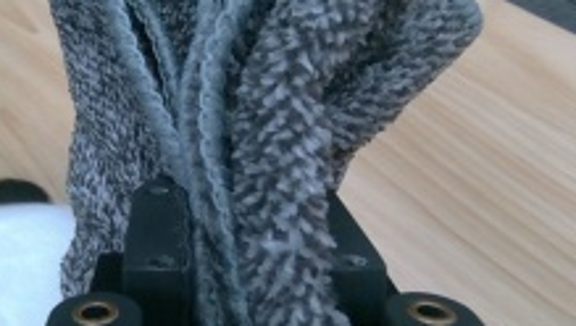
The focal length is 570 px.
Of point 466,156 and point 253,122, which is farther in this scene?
point 466,156

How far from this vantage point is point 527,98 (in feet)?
1.06

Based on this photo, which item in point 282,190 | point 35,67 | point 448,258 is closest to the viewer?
point 282,190

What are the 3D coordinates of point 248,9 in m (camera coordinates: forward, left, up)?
(0.094, 0.007, 0.025)

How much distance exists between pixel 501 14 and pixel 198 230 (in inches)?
12.13

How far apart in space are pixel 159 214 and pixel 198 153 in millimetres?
12

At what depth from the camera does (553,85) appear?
1.070 ft

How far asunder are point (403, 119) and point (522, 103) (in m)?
0.06

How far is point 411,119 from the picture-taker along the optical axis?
0.32 metres

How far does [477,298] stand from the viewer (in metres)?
0.27

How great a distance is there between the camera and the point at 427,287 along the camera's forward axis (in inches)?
10.73

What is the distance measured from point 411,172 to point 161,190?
22.6cm

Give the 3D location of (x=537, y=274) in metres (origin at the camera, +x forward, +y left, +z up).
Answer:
(0.276, -0.109, -0.050)

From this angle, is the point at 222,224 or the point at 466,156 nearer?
the point at 222,224

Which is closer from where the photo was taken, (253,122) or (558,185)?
(253,122)

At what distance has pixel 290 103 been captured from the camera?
8.5cm

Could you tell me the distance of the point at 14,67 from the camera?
1.132 feet

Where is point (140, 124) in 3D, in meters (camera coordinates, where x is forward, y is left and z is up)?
(0.103, 0.027, 0.007)

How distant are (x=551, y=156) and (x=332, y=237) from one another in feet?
0.83

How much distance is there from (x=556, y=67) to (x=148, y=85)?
0.940ft

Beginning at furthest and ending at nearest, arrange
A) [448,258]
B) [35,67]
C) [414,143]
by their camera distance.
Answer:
[35,67] → [414,143] → [448,258]

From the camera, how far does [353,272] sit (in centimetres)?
7.8

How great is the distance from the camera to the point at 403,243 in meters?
0.28
